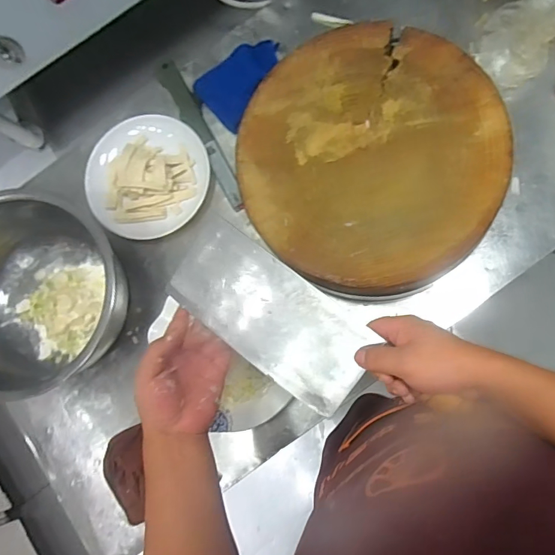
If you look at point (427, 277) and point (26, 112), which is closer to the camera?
point (427, 277)

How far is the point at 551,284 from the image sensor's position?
128.0cm

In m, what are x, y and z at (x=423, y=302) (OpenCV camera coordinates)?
(0.216, 0.039, 0.592)

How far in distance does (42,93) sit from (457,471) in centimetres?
191.6

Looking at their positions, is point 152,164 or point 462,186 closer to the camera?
point 462,186

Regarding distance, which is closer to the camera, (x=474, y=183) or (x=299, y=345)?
(x=299, y=345)

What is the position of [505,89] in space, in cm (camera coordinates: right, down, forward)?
(34.6, -27.7, 62.0)

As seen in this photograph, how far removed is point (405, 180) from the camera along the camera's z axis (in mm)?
557

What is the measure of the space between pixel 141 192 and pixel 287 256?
27.7cm

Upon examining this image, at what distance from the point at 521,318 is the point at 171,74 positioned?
119.4 cm

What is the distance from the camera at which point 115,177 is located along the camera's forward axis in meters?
0.738

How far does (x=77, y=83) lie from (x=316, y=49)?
1.424 m

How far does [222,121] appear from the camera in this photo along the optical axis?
30.08 inches

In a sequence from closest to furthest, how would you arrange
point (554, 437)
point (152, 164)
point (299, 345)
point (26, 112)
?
point (554, 437), point (299, 345), point (152, 164), point (26, 112)

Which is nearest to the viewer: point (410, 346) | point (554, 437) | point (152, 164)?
point (554, 437)

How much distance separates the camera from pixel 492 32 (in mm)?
651

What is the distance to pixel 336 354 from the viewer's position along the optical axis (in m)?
0.436

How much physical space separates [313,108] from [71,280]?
448 millimetres

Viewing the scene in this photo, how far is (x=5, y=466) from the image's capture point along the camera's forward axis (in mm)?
1568

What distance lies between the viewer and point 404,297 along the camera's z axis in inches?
23.43

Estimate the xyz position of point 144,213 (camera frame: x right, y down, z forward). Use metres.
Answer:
(-0.193, -0.092, 0.732)

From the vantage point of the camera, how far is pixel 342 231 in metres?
0.572

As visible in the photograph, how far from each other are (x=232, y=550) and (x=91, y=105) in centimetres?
179.1
